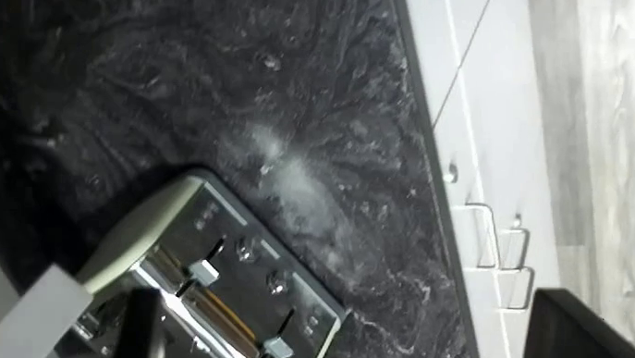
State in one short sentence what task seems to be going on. The gripper seems to be positioned near a toaster, perhaps to operate it.
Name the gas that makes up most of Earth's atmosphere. Nitrogen
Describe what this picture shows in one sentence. A cream and metallic toaster sits on a dark marbled countertop, with white cabinets with metal handles and a light wood-look floor to the right.
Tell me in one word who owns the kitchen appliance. Unknown
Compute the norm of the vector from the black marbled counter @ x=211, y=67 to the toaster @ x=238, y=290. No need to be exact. 25 centimeters.
